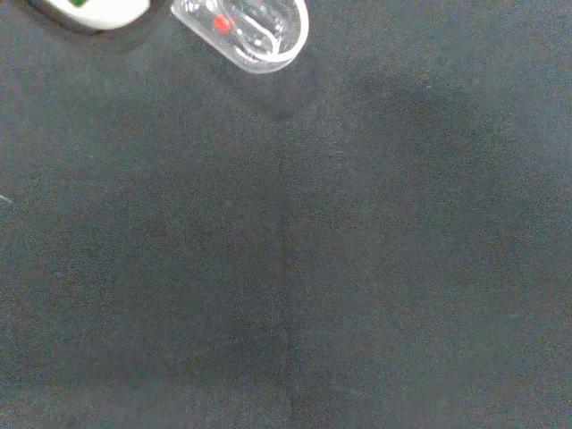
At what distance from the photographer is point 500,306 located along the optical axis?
220 mm

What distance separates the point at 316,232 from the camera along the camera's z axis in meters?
0.212

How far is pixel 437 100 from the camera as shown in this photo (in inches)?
9.45

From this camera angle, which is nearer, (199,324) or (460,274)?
(199,324)

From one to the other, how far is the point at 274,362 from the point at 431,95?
13.3cm

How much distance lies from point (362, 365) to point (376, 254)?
4.3 centimetres

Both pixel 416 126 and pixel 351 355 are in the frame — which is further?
pixel 416 126

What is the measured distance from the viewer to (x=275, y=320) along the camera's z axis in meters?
0.200

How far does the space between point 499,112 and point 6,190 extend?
7.99 inches

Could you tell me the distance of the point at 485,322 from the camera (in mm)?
217

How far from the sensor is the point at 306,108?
0.225m

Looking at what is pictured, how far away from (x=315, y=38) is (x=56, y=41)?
103 millimetres

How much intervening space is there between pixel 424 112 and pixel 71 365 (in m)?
0.170

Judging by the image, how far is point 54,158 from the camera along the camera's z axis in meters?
0.199

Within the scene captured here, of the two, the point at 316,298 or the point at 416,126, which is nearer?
the point at 316,298

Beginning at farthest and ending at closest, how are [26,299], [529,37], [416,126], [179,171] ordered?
[529,37], [416,126], [179,171], [26,299]

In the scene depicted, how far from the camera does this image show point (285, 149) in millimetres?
219

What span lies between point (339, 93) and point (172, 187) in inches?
3.17

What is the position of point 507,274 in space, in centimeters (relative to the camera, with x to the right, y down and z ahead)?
(8.9, 2.4, 22.5)

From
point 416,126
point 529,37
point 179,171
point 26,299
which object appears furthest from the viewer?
point 529,37

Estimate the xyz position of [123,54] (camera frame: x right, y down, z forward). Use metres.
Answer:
(-0.064, -0.063, 0.215)

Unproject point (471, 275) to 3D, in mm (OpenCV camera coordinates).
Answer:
(74, 24, 221)

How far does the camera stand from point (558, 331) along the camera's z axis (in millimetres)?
223
